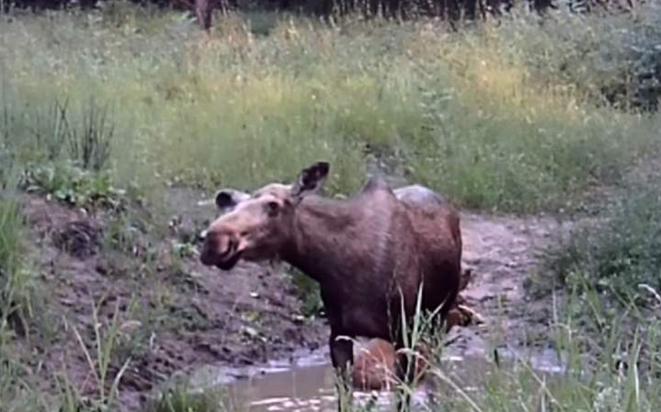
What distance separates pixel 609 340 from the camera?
5.88m

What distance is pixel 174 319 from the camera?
30.4ft

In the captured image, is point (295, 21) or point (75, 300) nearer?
point (75, 300)

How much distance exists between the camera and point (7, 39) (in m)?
18.2

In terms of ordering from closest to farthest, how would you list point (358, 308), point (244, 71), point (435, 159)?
1. point (358, 308)
2. point (435, 159)
3. point (244, 71)

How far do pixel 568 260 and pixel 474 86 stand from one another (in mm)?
6011

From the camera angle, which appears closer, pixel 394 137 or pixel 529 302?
pixel 529 302

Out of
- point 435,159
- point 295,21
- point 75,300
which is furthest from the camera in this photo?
point 295,21

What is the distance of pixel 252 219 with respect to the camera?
7.11 m

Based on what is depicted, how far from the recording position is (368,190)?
7.77 m

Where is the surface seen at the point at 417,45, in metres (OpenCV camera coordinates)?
(1.05, -1.94, 18.62)

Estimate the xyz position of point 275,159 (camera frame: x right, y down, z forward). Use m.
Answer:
(-0.44, -0.37, 12.26)

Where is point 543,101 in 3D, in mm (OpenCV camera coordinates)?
(2143, -1051, 15567)

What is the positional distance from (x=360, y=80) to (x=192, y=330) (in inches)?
251

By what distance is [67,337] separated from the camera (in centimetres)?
823

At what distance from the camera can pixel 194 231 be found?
10.4 m

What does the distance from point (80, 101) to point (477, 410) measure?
25.5ft

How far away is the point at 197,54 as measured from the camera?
56.9 ft

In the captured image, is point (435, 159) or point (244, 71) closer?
point (435, 159)

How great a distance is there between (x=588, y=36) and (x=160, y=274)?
9.54m

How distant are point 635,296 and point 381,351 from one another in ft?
3.93

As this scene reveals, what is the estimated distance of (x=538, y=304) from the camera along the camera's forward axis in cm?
996

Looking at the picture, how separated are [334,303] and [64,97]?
4607mm
